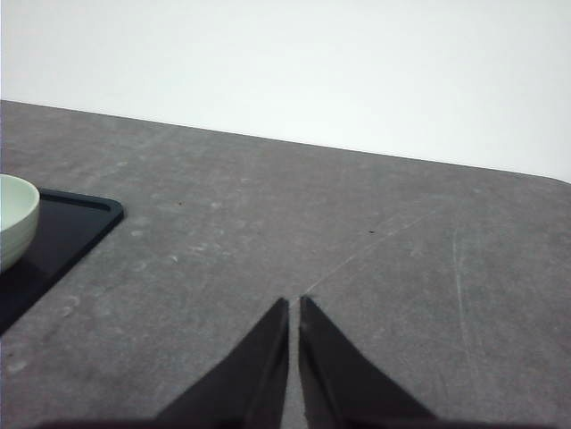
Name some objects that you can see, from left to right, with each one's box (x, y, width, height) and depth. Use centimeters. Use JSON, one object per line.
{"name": "black tray", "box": [0, 189, 123, 146], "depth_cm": 40.3}
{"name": "light green bowl", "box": [0, 173, 39, 100], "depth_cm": 34.4}

